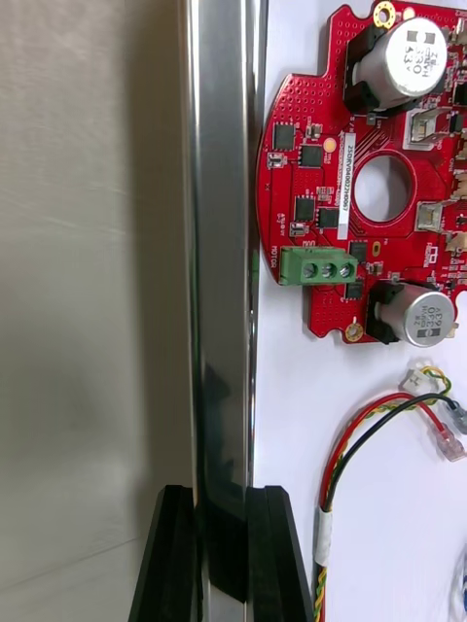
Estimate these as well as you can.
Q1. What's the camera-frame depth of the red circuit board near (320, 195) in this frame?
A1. 11.2 centimeters

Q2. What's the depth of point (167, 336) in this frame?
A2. 11.0 centimeters

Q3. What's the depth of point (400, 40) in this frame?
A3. 9.1 centimeters

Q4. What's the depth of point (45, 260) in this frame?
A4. 9.3 centimeters

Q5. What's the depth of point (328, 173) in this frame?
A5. 11.0 centimeters

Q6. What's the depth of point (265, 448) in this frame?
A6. 13.3 centimeters

